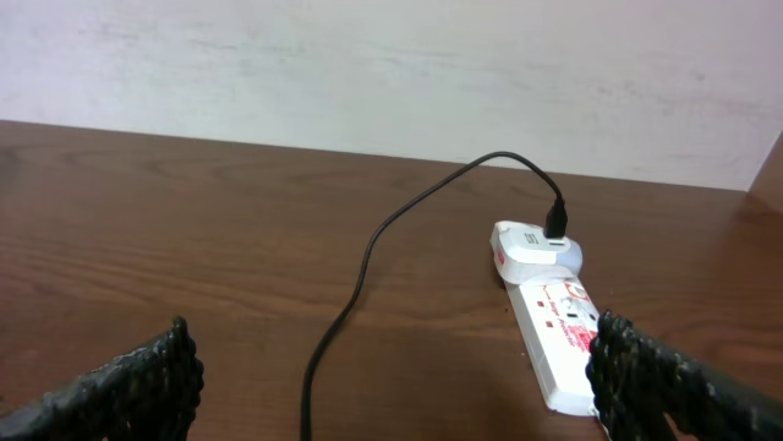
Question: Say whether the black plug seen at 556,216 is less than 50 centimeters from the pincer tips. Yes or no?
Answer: yes

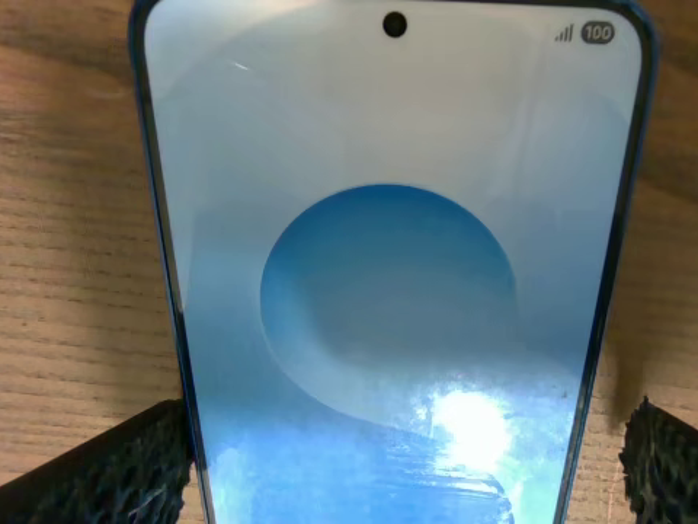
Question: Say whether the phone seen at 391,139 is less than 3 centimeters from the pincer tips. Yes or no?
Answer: no

